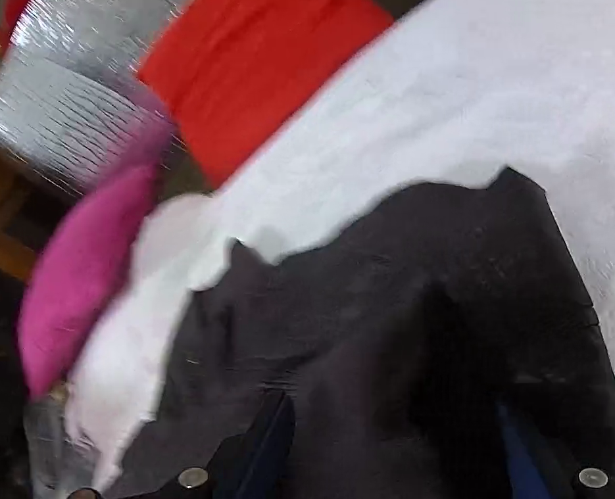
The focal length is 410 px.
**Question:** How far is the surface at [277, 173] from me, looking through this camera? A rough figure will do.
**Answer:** Along the camera's viewing axis, the surface at [277, 173] is 45 cm out.

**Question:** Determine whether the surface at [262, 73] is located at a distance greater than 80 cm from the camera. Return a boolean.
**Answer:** false

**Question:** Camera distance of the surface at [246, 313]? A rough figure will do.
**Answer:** The surface at [246, 313] appears at a camera distance of 29 cm.

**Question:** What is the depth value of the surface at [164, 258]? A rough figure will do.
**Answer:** In camera coordinates, the surface at [164, 258] has a depth of 54 cm.

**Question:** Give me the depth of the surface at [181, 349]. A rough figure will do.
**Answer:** Along the camera's viewing axis, the surface at [181, 349] is 36 cm out.

